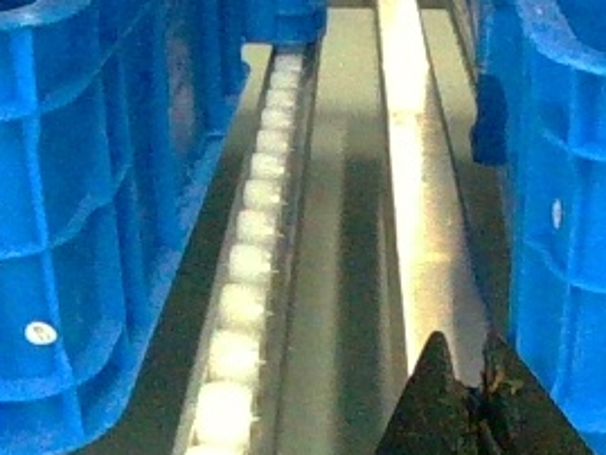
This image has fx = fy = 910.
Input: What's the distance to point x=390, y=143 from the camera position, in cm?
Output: Close to 58.4 cm.
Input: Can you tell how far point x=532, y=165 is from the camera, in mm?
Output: About 292 mm.
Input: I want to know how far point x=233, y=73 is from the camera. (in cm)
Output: About 64.4 cm from the camera.
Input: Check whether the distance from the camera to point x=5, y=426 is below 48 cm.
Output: yes
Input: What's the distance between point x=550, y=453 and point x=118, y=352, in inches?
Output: roughly 11.9 in
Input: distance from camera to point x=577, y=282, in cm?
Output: Looks like 27.8 cm.
